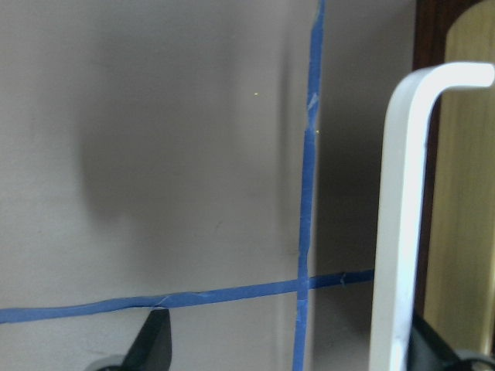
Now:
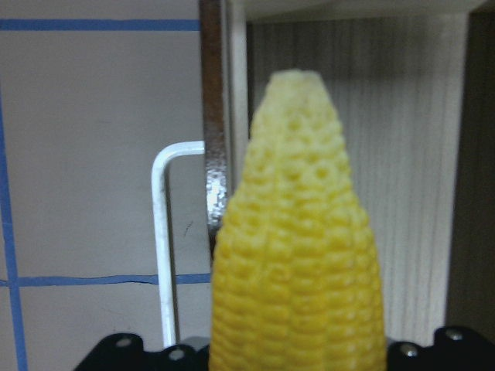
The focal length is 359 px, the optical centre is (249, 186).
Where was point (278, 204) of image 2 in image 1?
out of view
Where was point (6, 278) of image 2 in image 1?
out of view
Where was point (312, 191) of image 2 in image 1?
out of view
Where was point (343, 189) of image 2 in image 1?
out of view
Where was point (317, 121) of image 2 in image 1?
out of view
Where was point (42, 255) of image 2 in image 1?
out of view
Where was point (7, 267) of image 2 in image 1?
out of view
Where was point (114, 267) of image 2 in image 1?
[101, 288]
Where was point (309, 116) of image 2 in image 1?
out of view
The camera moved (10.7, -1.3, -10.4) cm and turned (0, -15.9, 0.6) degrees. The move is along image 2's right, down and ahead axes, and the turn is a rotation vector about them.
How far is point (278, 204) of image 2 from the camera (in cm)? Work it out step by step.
Match in image 1: out of view, so can't triangulate
Estimated depth ≈ 9.7 cm
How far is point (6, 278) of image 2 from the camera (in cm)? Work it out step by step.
Match in image 1: out of view, so can't triangulate
Estimated depth ≈ 35.6 cm
